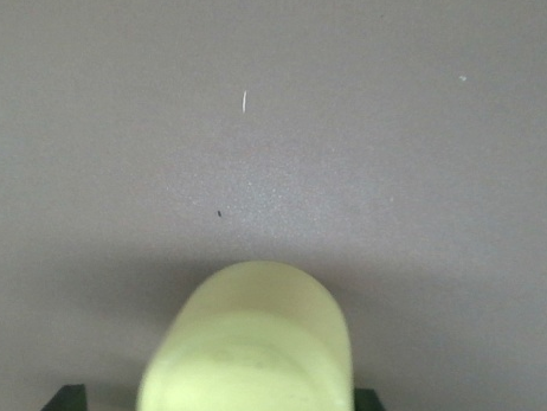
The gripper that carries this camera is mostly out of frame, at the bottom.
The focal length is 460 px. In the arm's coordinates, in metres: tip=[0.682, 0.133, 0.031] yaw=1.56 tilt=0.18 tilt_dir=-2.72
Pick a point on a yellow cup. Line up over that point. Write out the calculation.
Yellow cup: at (246, 404)
Spot straight below the gripper: (223, 400)
Offset right in the image ≈ 0.013 m
Offset up in the image ≈ 0.014 m
Image right, in the arm's axes = (cos(yaw), sin(yaw)) = (cos(1.56), sin(1.56)) = (0.011, 1.000)
Image up, in the arm's axes = (-sin(yaw), cos(yaw)) = (-1.000, 0.011)
Move = offset right * image right + offset up * image up = 0.013 * (0.011, 1.000) + 0.014 * (-1.000, 0.011) = (-0.014, 0.013) m
New position = tip + move = (0.682, 0.133) + (-0.014, 0.013) = (0.668, 0.146) m
Length of the move = sqrt((-0.014)^2 + 0.013^2) = 0.019 m
Lined up before the move (within 0.02 m)? 0.019 < 0.02, so yes
